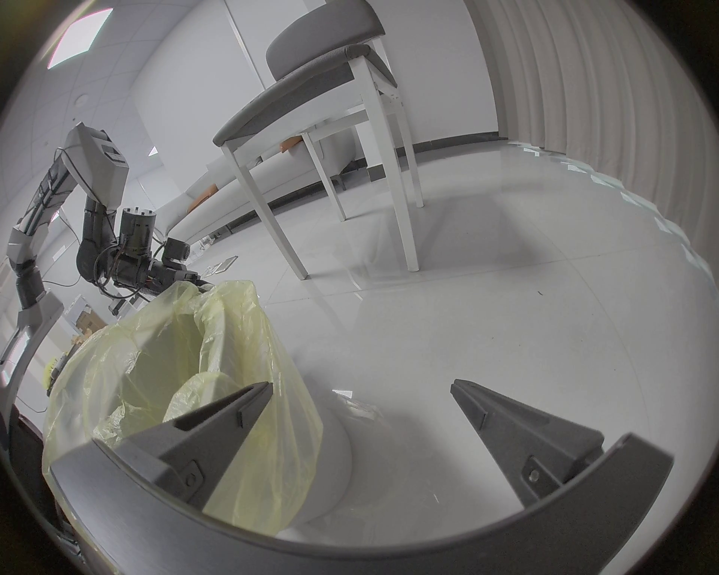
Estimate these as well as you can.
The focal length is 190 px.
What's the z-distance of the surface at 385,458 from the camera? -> about 200 millimetres
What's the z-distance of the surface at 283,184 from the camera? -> about 1200 millimetres
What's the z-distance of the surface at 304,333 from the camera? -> about 416 millimetres
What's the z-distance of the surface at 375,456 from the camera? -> about 204 millimetres
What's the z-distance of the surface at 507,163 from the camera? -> about 791 millimetres
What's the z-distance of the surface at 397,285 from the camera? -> about 422 millimetres
